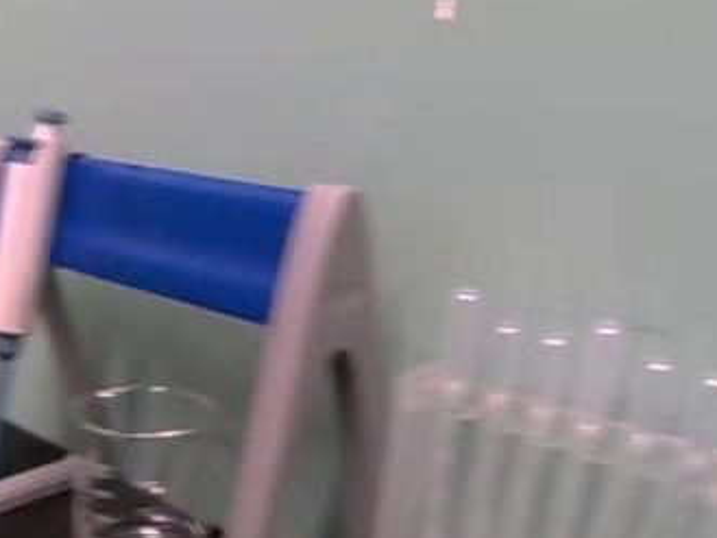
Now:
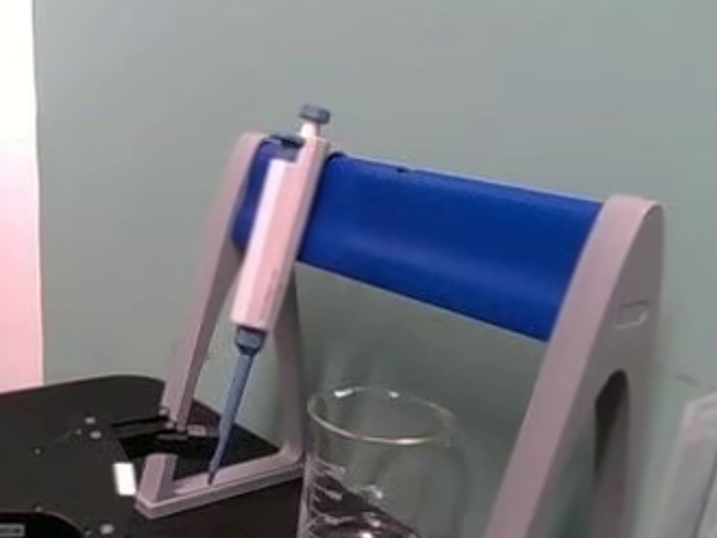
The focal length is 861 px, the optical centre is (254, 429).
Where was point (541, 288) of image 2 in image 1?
[257, 273]
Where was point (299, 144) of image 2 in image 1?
[34, 146]
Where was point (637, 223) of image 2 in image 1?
[339, 207]
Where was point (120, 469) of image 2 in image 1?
out of view
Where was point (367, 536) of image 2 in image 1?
[148, 532]
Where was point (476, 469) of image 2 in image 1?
hidden
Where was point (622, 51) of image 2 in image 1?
[331, 48]
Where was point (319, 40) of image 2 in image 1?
[67, 43]
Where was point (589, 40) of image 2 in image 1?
[303, 38]
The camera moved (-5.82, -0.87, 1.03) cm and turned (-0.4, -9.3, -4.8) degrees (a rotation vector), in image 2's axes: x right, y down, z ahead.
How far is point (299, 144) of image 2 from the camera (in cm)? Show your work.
Match in image 1: (34, 146)
Lens distortion: small
Corrected for the turn = (34, 146) rotated by (0.4, 9.3, 4.8) degrees = (202, 135)
Disparity in x = 202 - 299 = -97 px
Pixels from centre = 202 - 254 = -52 px
Depth = (focal length * move right - pixels from centre * move ahead) / disparity = (861 * (-5.82) - (-52) * 1.03) / (-97) = (-5011.02 - (-53.56)) / (-97) = -4957.46 / (-97) = 51.1 cm
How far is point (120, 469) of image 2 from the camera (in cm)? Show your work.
Match in image 1: out of view, so can't triangulate
Depth by eye: about 40.9 cm
